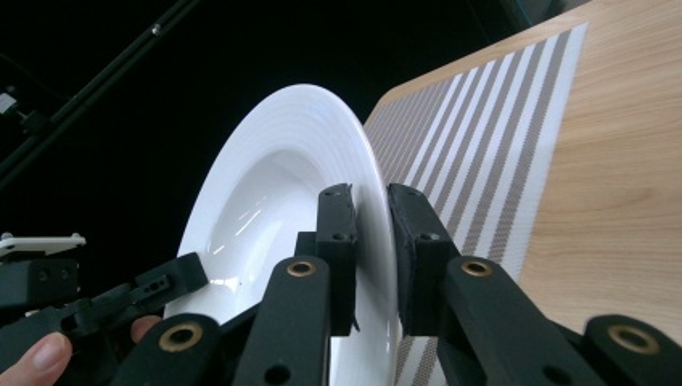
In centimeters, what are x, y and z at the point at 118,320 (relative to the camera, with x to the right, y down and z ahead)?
(-13.3, 7.7, 20.8)

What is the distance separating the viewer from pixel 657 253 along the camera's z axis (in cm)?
17.6

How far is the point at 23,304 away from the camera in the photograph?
21.6 cm

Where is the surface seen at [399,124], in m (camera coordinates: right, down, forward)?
(0.081, -0.092, 0.475)

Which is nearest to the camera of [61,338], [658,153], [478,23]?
[61,338]

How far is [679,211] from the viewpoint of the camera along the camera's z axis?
0.18 m

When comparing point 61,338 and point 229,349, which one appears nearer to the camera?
point 229,349

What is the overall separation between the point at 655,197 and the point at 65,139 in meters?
1.08

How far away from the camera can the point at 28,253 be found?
24.0 centimetres

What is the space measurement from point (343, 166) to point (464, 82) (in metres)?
0.35

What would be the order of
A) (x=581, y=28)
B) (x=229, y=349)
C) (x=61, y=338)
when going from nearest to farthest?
1. (x=229, y=349)
2. (x=61, y=338)
3. (x=581, y=28)

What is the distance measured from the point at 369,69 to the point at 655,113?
3.569ft

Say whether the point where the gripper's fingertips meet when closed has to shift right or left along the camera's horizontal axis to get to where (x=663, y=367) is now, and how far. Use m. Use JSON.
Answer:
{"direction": "right", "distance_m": 0.036}

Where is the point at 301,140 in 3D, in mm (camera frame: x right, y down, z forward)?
(-19, -26, 173)

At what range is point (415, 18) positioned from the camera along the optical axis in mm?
1193

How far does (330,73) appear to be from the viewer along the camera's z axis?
1169 mm

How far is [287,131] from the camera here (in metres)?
0.18

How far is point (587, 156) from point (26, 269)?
0.38 metres

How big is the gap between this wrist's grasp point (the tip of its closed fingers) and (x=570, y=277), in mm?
155

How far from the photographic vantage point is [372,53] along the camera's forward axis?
1.24 meters

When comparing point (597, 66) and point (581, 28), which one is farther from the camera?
point (581, 28)

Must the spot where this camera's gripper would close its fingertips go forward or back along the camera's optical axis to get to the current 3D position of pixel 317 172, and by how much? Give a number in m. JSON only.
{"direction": "forward", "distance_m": 0.058}

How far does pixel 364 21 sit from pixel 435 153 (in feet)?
3.23

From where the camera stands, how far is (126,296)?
0.678 feet

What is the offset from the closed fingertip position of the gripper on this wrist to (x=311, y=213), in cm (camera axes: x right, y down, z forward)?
(-2.4, 0.4, 7.1)

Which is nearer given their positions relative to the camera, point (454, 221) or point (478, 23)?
point (454, 221)
